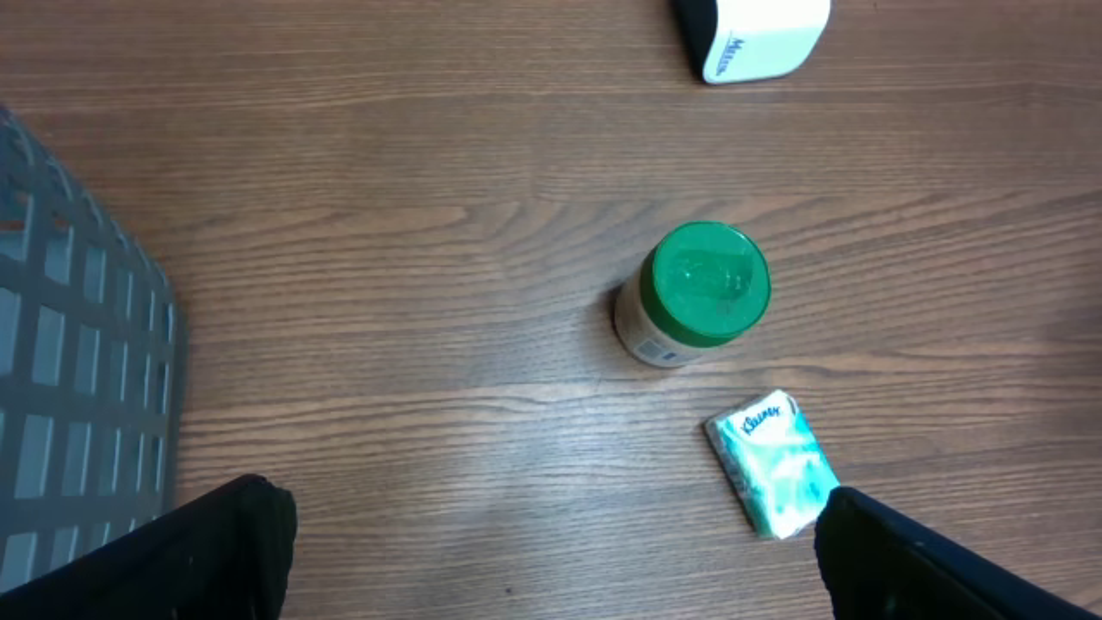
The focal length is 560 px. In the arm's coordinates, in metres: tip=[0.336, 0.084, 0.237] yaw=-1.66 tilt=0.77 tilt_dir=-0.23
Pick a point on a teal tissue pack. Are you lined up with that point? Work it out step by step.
Teal tissue pack: pixel (779, 471)
Spot straight below the gripper: (496, 492)
Offset right in the picture ≈ 0.162 m
Offset up in the picture ≈ 0.012 m
Picture right, in the arm's axes = (cos(yaw), sin(yaw)) = (cos(-1.66), sin(-1.66)) = (-0.089, -0.996)
Picture up, in the arm's axes = (-sin(yaw), cos(yaw)) = (0.996, -0.089)
Move = offset right × picture right + offset up × picture up = 0.162 × (-0.089, -0.996) + 0.012 × (0.996, -0.089) = (-0.002, -0.162) m
Goal = tip + move = (0.336, 0.084) + (-0.002, -0.162) = (0.334, -0.078) m
Length of the move = √((-0.002)² + (-0.162)²) = 0.162 m
Lined up (within 0.02 m)? 0.162 ≥ 0.02, so no
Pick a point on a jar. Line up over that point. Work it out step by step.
Jar: pixel (694, 295)
Spot straight below the gripper: (496, 492)
Offset right in the picture ≈ 0.095 m
Offset up in the picture ≈ 0.097 m
Picture right, in the arm's axes = (cos(yaw), sin(yaw)) = (cos(-1.66), sin(-1.66)) = (-0.089, -0.996)
Picture up, in the arm's axes = (-sin(yaw), cos(yaw)) = (0.996, -0.089)
Move = offset right × picture right + offset up × picture up = 0.095 × (-0.089, -0.996) + 0.097 × (0.996, -0.089) = (0.088, -0.103) m
Goal = tip + move = (0.336, 0.084) + (0.088, -0.103) = (0.424, -0.019) m
Length of the move = √(0.088² + (-0.103)²) = 0.135 m
Lined up before the move (within 0.02 m)? 0.135 ≥ 0.02, so no
